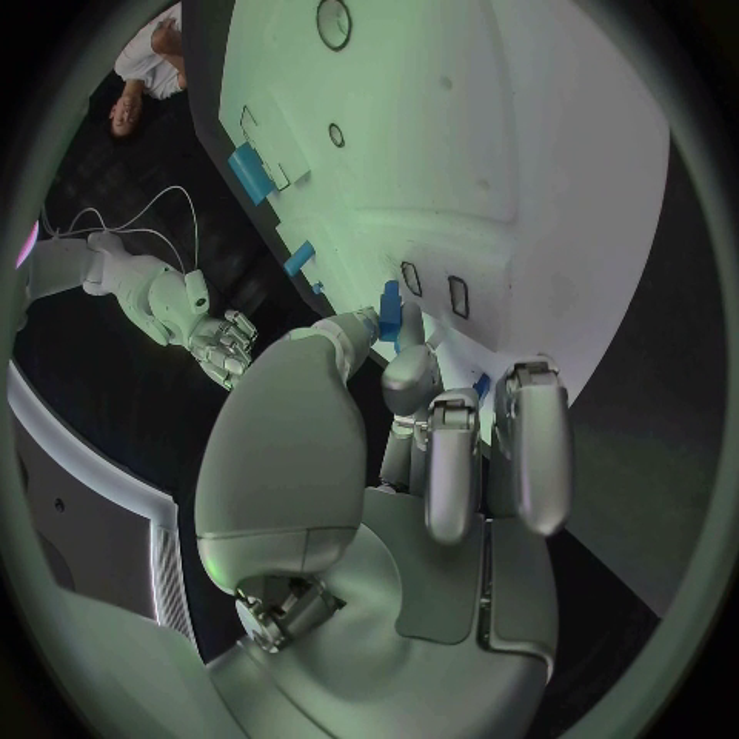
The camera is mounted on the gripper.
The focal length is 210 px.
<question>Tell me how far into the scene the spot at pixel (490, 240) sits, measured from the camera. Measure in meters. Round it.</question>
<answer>0.08 m.</answer>
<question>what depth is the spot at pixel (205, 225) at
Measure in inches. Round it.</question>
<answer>22 in.</answer>
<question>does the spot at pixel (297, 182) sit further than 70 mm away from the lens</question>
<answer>Yes.</answer>
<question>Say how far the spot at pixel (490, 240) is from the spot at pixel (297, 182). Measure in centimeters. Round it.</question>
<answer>18 cm.</answer>
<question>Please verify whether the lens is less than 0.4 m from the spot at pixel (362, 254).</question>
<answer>Yes.</answer>
